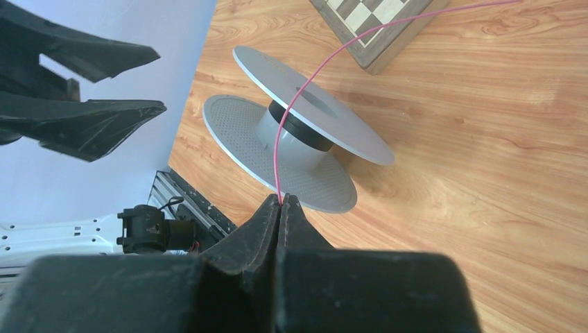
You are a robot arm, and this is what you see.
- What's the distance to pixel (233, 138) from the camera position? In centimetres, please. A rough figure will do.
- About 27 centimetres from the camera.
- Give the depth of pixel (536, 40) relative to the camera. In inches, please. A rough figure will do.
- It's 11 inches away.
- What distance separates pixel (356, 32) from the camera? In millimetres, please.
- Estimated at 392 millimetres.
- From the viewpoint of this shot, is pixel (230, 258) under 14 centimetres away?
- yes
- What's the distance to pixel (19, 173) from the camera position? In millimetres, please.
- Estimated at 662 millimetres.
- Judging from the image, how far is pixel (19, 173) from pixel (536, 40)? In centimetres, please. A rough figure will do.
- That's roughly 93 centimetres.
